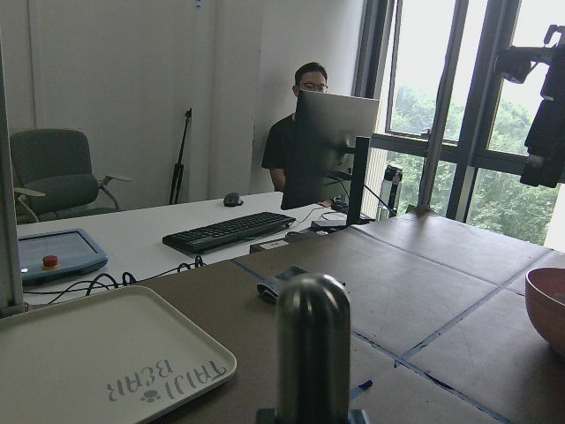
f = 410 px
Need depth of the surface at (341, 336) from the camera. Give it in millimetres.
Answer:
~117 mm
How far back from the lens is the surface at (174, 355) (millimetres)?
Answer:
~529 mm
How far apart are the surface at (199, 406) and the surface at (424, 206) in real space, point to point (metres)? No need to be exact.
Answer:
~1.08 m
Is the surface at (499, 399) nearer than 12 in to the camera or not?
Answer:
No
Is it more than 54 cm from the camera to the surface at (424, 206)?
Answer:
Yes
